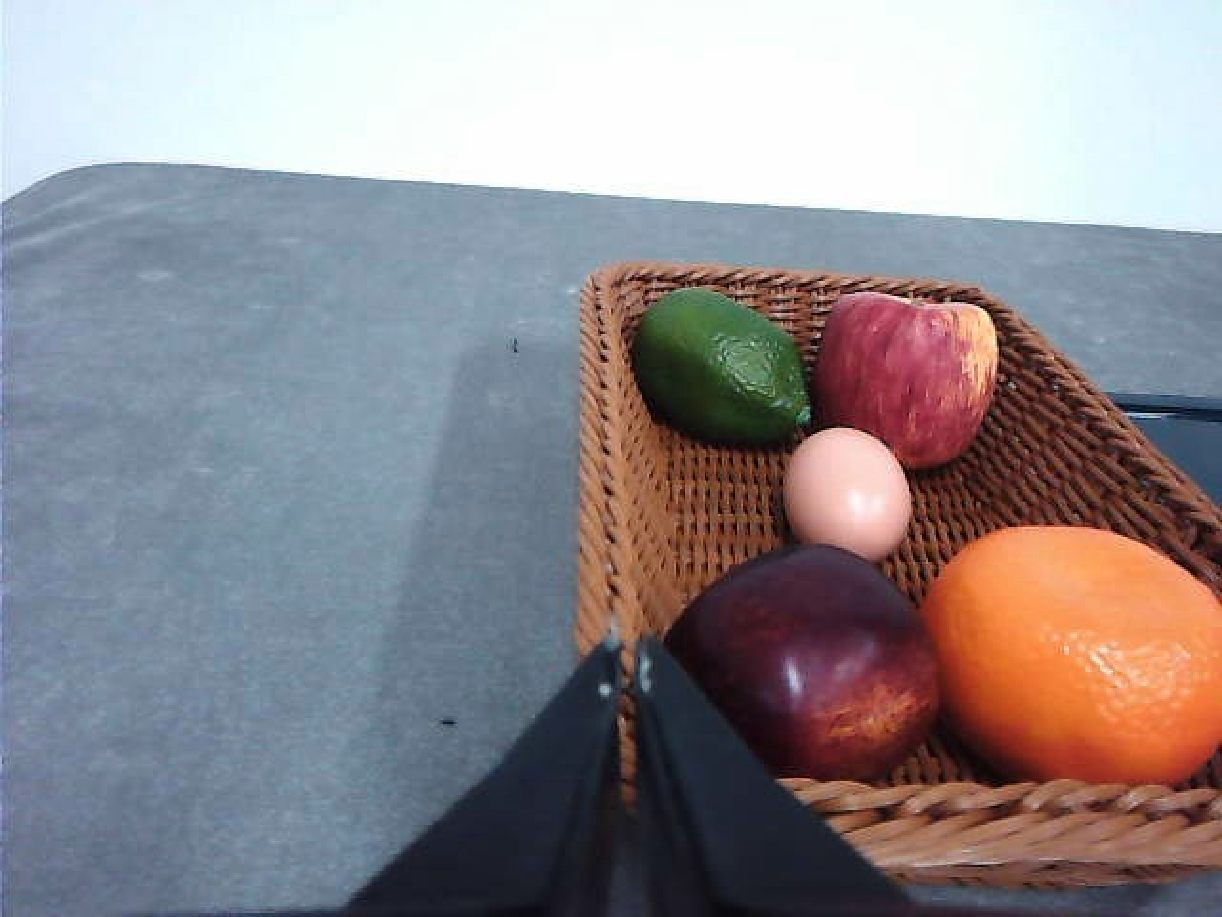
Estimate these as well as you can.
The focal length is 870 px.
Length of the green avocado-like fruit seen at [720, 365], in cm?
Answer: ~8.2 cm.
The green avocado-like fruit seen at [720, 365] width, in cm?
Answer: ~5.8 cm.
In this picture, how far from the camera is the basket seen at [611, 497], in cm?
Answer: ~24.6 cm.
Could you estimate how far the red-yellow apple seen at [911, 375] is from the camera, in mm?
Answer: ~329 mm.
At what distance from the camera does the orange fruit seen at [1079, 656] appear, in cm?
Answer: ~20.5 cm.
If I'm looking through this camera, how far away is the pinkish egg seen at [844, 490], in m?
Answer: ~0.292 m.
